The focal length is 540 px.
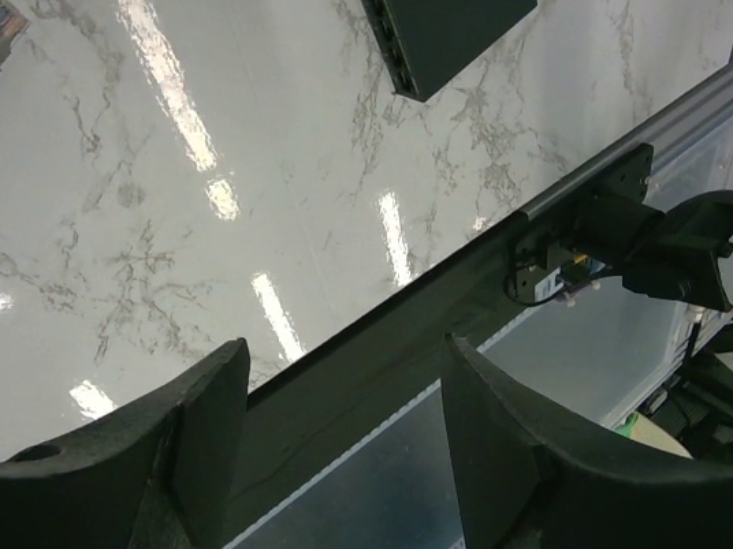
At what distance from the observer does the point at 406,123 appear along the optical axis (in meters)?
0.344

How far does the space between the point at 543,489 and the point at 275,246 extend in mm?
271

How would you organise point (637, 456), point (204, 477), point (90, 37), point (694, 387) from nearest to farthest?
point (637, 456), point (204, 477), point (90, 37), point (694, 387)

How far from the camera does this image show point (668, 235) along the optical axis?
426 mm

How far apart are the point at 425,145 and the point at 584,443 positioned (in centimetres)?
30.7

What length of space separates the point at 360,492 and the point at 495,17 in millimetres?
418

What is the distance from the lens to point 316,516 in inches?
19.03

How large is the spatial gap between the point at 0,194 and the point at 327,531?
417 millimetres

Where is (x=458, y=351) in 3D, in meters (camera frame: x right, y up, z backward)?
(0.022, -0.018, -0.127)

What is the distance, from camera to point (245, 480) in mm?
398

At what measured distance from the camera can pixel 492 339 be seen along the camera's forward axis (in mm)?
529

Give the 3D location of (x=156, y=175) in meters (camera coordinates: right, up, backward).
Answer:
(-0.104, 0.049, -0.261)

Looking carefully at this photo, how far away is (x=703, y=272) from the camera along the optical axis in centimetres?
40.4

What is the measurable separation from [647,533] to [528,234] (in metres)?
0.440

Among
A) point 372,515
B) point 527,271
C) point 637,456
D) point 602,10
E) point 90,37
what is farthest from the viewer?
point 372,515

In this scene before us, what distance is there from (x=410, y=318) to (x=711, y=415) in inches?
146.27

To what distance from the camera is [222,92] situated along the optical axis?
10.32 inches

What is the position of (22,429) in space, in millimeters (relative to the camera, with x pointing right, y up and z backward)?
(-184, -83, -277)

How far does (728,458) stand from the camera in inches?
133.77

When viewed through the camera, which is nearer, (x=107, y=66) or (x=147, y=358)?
(x=107, y=66)

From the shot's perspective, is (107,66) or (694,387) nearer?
(107,66)

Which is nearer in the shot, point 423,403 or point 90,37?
point 90,37

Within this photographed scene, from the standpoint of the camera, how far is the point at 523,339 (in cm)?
56.9
